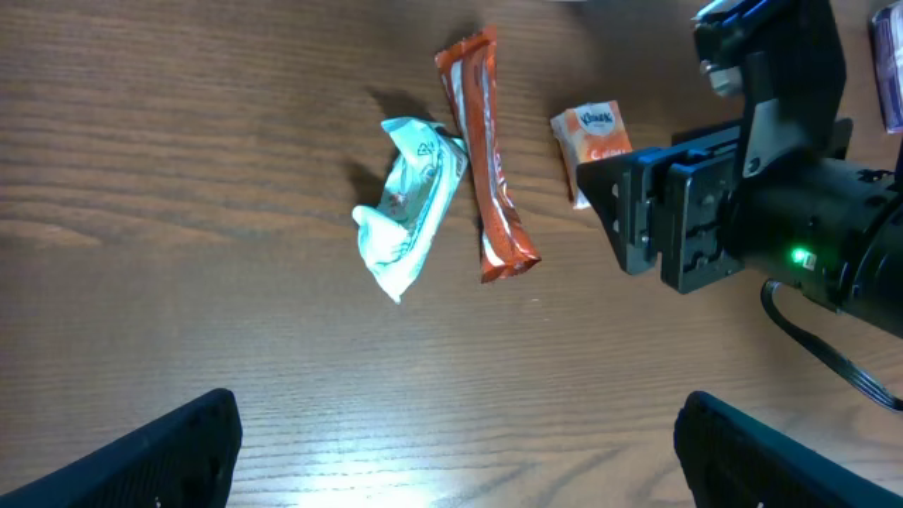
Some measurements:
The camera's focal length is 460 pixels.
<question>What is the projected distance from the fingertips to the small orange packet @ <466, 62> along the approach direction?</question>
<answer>About 0.272 metres.</answer>
